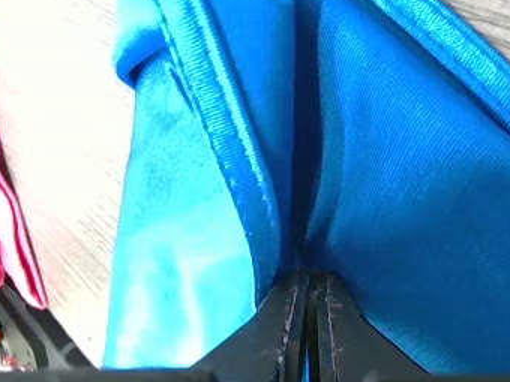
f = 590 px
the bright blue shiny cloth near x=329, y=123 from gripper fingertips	4.6 cm
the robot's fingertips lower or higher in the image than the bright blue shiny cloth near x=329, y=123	lower
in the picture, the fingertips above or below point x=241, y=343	above
